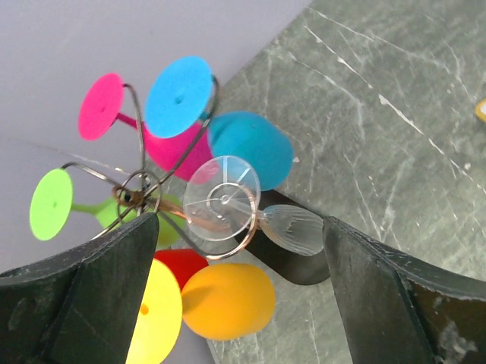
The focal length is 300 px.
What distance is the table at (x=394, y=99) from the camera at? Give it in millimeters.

488

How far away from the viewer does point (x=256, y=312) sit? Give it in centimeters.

30.0

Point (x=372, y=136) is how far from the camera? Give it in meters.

0.493

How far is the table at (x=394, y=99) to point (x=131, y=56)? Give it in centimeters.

46.9

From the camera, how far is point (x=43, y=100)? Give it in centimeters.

52.8

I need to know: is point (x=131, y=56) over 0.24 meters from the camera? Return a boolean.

true

